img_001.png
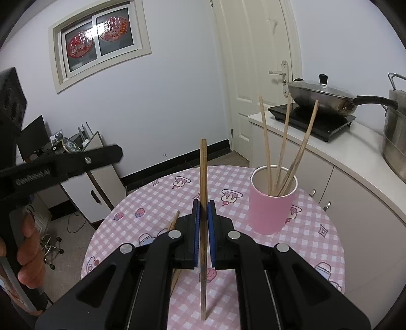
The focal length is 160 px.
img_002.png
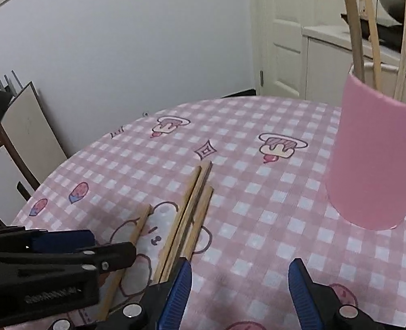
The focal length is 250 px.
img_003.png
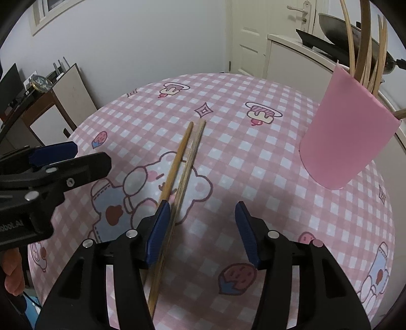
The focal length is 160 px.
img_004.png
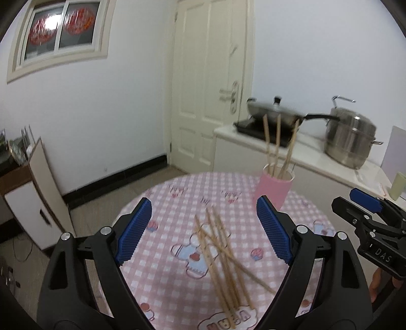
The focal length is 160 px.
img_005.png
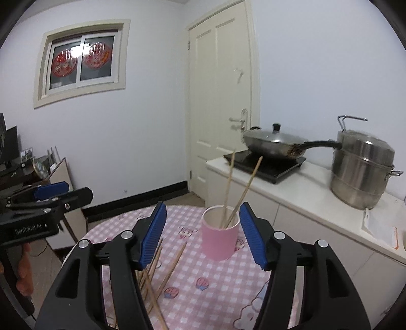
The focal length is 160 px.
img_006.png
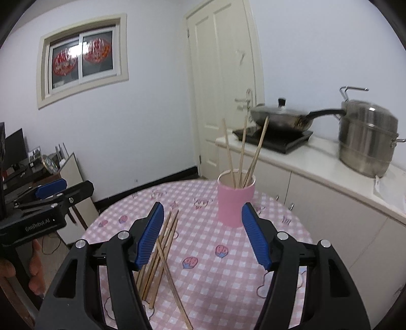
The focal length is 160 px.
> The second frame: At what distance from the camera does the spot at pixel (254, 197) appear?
207 millimeters
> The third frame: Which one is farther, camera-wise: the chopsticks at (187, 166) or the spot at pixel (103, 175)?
the chopsticks at (187, 166)
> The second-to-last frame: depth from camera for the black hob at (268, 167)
567 millimeters
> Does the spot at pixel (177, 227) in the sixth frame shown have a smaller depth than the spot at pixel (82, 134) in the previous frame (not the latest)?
yes
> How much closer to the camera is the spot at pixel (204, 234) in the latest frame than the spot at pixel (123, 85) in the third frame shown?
856 millimeters
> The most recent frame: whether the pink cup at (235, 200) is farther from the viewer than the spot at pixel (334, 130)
no
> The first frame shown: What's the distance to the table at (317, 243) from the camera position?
208 millimeters
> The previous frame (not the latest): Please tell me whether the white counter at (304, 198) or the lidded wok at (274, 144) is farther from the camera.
the lidded wok
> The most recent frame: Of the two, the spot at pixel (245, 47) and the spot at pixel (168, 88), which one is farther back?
the spot at pixel (168, 88)
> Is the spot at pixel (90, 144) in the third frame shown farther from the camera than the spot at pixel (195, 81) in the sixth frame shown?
no
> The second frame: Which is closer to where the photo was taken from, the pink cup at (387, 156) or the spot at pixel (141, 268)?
the pink cup at (387, 156)
